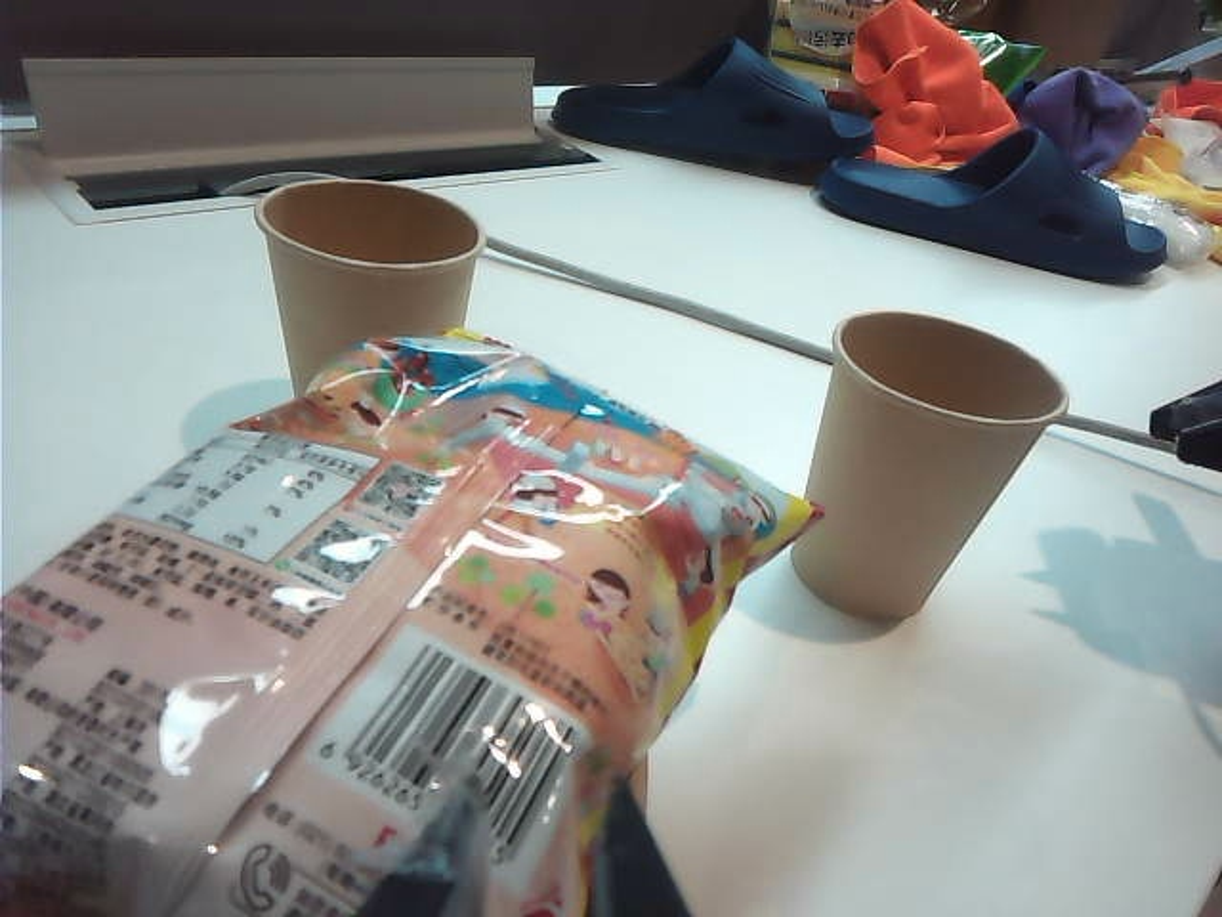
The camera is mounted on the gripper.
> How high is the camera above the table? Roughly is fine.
about 21 centimeters
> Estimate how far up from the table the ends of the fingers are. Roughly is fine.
about 12 centimeters
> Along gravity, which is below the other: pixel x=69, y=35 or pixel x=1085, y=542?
pixel x=1085, y=542
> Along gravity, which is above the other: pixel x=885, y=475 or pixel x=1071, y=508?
pixel x=885, y=475
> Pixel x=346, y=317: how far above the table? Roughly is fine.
about 7 centimeters
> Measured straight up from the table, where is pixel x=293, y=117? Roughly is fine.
about 2 centimeters
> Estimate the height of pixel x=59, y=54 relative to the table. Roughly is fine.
about 5 centimeters
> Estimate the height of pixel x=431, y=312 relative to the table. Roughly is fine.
about 7 centimeters
